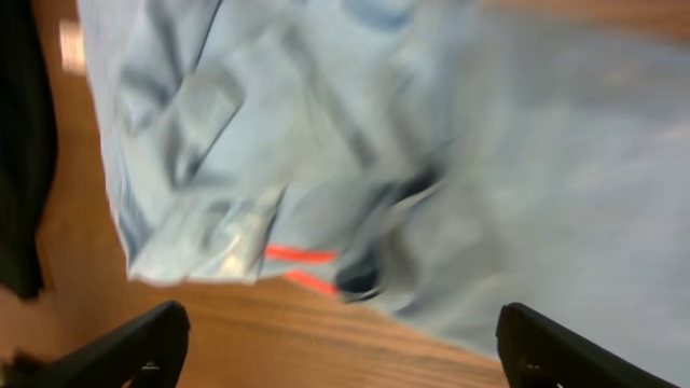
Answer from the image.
[request] the black garment at <27, 118> less than 200 mm from the end effector fingertips
[reply] no
